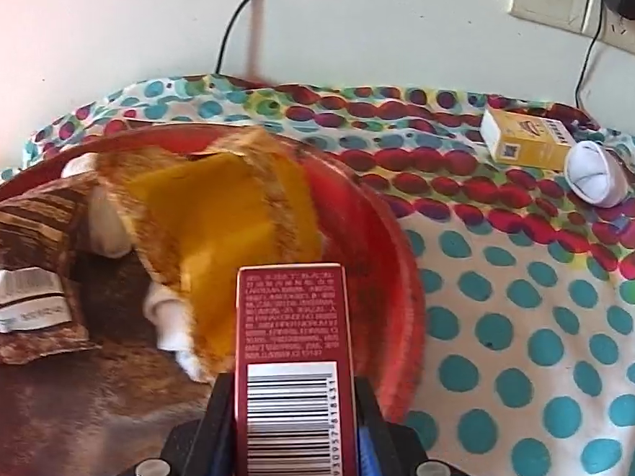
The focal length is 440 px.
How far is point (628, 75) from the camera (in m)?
0.355
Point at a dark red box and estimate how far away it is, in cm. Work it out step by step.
Location: (292, 341)
Edges: (236, 384), (352, 384)
Apparent span = 352 - 236 = 116 px
True span ≈ 2.8 cm
Distance from the camera = focal length * true span / apparent span = 440 * 2.8 / 116 = 10.6 cm
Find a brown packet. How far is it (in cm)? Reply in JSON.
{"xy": [20, 312], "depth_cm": 19.1}
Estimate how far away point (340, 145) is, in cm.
38.1
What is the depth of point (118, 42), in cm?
45.2
